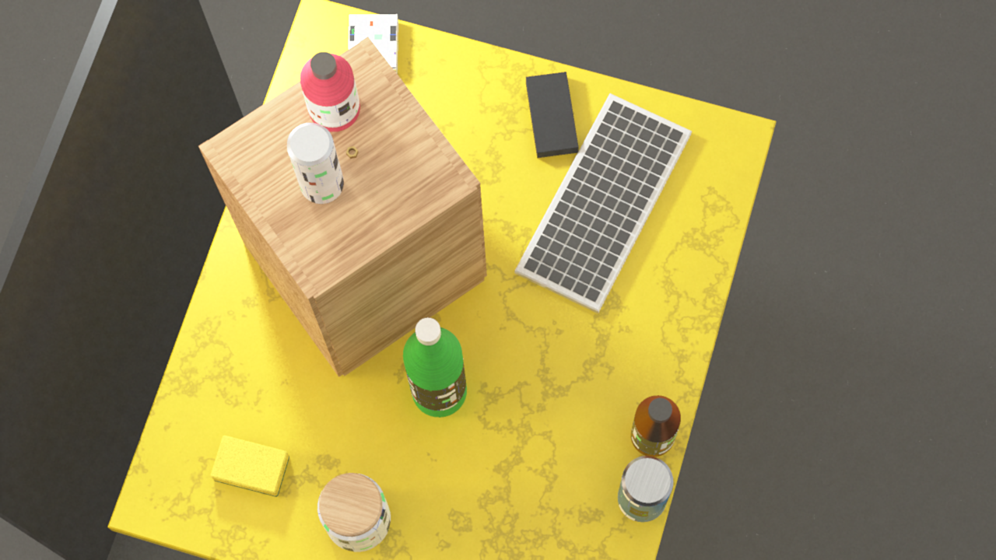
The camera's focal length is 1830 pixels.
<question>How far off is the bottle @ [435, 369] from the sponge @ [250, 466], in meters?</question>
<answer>0.33 m</answer>
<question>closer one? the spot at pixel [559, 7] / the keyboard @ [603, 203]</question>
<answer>the keyboard @ [603, 203]</answer>
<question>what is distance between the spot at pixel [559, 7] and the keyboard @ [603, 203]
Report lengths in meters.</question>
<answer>1.06 m</answer>
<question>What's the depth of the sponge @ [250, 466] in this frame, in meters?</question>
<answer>2.45 m</answer>
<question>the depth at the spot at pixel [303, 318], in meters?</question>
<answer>2.42 m</answer>
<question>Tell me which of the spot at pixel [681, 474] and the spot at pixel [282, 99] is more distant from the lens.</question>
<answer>the spot at pixel [681, 474]</answer>
